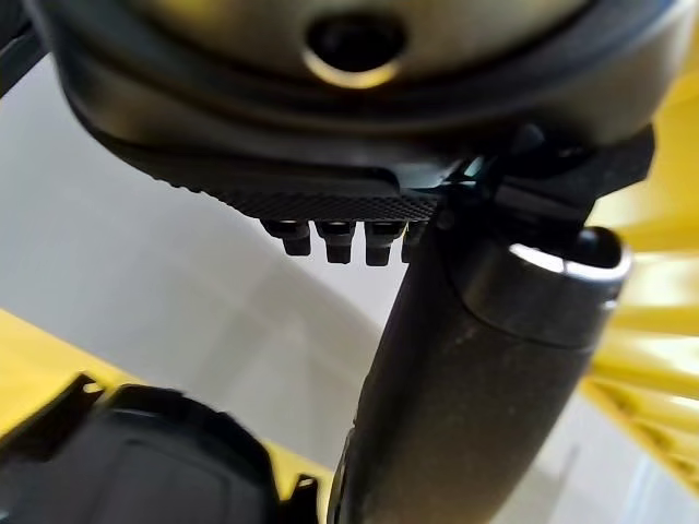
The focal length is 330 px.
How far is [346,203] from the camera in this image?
76mm

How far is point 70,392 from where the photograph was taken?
100mm

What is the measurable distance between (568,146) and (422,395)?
54 mm

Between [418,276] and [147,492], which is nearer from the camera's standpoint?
[418,276]

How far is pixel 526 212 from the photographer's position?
5.7 centimetres

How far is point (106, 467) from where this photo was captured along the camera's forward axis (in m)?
0.092

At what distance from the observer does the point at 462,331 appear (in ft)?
0.206

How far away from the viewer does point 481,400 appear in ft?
0.224

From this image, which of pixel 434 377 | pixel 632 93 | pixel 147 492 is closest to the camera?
pixel 632 93

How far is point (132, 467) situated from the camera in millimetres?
95

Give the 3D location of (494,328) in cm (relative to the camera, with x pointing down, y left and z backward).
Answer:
(1.0, -2.3, -6.1)

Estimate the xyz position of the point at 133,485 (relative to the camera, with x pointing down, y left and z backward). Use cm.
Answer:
(6.0, 6.6, -9.3)

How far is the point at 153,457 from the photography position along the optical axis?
0.102 metres

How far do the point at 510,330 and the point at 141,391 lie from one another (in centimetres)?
11.9

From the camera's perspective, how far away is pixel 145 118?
0.168ft

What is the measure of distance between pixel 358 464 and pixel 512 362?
50 mm

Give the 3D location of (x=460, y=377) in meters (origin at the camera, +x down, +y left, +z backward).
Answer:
(0.020, -0.019, -0.067)

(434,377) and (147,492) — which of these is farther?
(147,492)

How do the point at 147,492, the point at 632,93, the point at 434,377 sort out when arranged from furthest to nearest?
the point at 147,492 → the point at 434,377 → the point at 632,93

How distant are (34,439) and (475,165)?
0.131m

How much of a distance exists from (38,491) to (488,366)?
116mm
